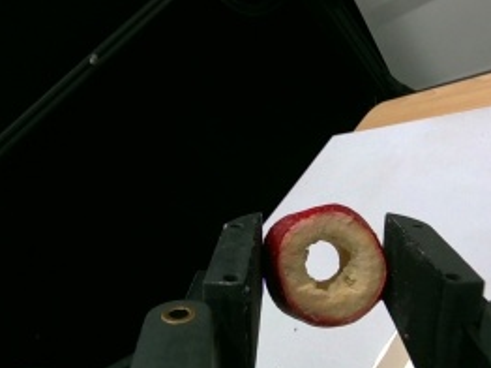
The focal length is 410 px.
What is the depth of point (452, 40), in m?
1.59
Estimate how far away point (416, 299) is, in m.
0.08
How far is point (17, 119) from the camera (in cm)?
104.7
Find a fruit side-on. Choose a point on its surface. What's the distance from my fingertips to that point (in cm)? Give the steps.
Where the fingertips would meet: pixel (320, 245), depth ≈ 11.2 cm
Fruit side-on: pixel (328, 301), depth ≈ 8.0 cm
Forward = object depth - fingertip depth = 8.0 - 11.2 = -3.2 cm
Right of the fingertips ≈ -0.1 cm
Down from the fingertips ≈ 0.9 cm
Straight-line distance = sqrt(forward^2 + right^2 + down^2) = sqrt((-3.2)^2 + (-0.1)^2 + 0.9^2) = 3.3 cm
